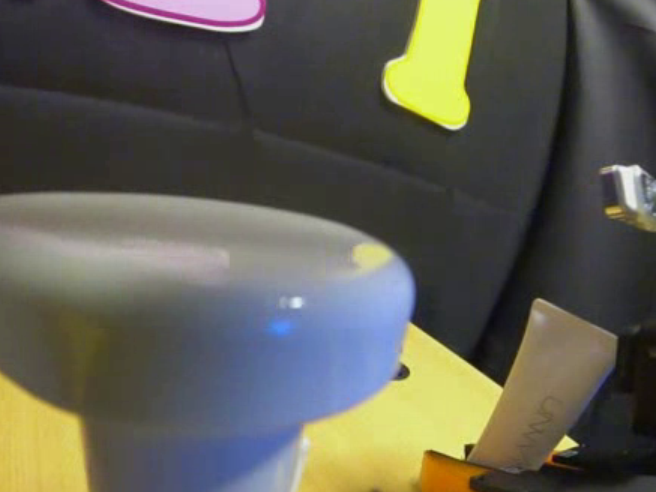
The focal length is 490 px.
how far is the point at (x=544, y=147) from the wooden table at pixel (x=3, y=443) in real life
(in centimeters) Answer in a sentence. Taking depth into account, the wooden table at pixel (x=3, y=443) and the point at (x=544, y=147) are 80.4 cm apart.
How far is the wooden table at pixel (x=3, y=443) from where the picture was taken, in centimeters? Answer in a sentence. The wooden table at pixel (x=3, y=443) appears at a camera distance of 23.3 cm.
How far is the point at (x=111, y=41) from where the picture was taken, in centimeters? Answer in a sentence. Measured from the camera, the point at (x=111, y=41) is 32.2 cm away.
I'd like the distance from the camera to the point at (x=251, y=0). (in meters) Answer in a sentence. The depth of the point at (x=251, y=0) is 0.373 m.
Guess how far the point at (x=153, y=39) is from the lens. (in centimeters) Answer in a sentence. Measured from the camera, the point at (x=153, y=39) is 34.1 cm away.
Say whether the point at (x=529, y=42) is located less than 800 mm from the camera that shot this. yes
